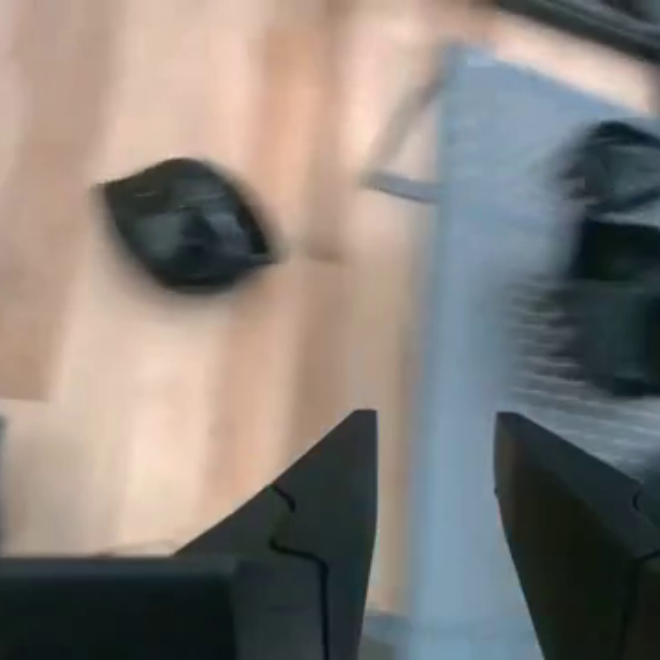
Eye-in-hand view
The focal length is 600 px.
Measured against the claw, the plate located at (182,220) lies left.
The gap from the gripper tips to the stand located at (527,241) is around 20.8 cm.
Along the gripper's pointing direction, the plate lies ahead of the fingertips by 26.0 cm.
